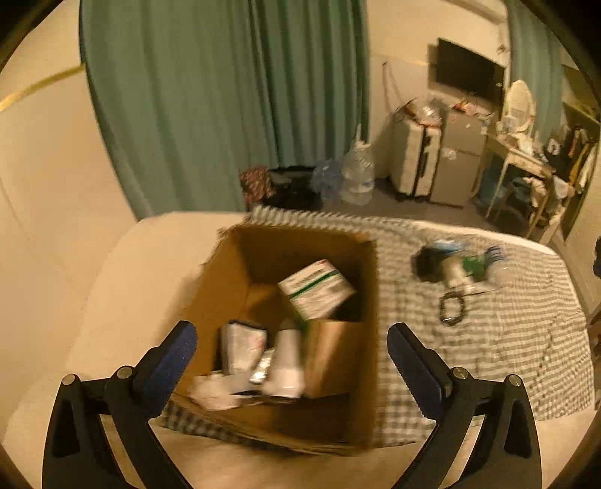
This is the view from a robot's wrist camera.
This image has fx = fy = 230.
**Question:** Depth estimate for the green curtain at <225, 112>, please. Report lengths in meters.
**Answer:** 1.071 m

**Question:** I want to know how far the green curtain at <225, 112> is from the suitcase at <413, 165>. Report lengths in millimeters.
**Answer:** 1303 mm

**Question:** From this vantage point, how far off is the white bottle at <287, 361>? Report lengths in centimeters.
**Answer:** 27.6 cm

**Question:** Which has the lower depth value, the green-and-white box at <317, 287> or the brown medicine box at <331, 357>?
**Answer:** The brown medicine box

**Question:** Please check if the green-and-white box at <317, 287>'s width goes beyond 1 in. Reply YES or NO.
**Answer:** YES

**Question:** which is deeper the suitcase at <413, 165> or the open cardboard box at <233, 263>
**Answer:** The suitcase

